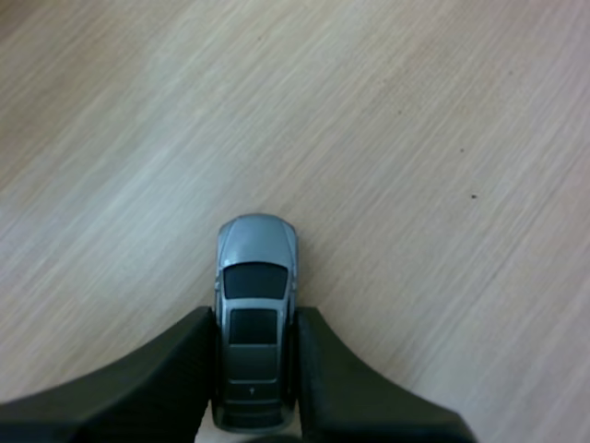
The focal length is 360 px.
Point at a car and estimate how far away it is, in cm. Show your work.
Location: (256, 272)
Edge pixels: (217, 322), (293, 324)
Span in the image = √((293 − 217)² + (324 − 322)²) = 76 px
True span ≈ 2.2 cm
Depth = focal length × true span ÷ span in the image = 360 × 2.2 ÷ 76 = 10.4 cm
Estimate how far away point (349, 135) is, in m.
0.12
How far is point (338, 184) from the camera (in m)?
0.12
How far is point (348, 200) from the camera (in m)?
0.12
